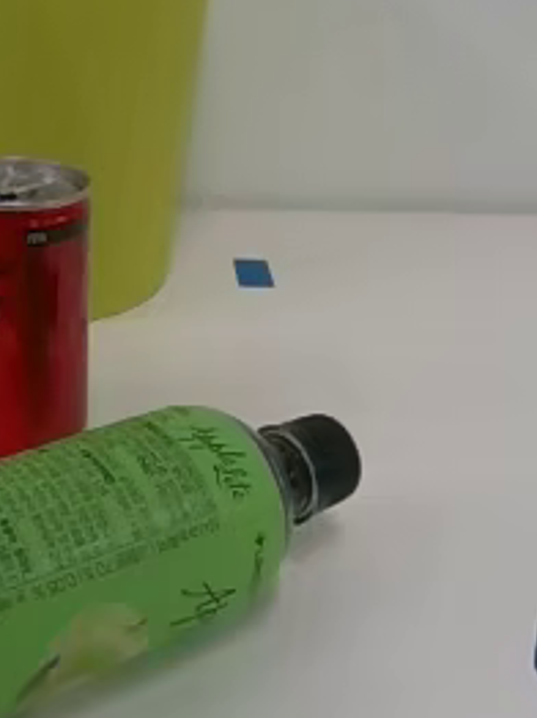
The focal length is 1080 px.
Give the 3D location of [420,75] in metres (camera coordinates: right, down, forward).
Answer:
(0.091, -0.172, 0.658)

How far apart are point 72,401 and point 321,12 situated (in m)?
0.34

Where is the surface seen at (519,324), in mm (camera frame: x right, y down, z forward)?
(123, -18, 551)

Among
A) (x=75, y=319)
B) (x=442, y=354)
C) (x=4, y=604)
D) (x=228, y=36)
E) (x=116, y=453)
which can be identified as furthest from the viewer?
(x=228, y=36)

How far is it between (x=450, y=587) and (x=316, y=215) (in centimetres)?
35.8

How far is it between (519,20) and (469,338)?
9.14 inches

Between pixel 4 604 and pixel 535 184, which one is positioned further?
pixel 535 184

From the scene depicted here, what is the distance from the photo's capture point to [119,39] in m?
0.44

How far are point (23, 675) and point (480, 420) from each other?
256mm

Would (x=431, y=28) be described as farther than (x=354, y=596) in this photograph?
Yes

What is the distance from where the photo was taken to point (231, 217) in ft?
2.16

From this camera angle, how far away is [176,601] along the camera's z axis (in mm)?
283

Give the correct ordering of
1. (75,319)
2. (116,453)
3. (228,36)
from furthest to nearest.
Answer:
1. (228,36)
2. (75,319)
3. (116,453)

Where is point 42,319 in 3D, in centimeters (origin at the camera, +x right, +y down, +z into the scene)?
(-7.8, -1.4, 36.3)

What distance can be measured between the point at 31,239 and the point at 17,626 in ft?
0.46

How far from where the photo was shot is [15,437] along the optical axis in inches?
15.04

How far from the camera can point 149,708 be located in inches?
11.63

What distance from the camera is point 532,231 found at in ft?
2.24

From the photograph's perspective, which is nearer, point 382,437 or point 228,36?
point 382,437

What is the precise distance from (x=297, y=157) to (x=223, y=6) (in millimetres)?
105

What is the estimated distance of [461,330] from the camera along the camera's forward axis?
53.8 centimetres

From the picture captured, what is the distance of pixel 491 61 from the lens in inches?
26.06

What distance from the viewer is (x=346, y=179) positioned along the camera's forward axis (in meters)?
0.68
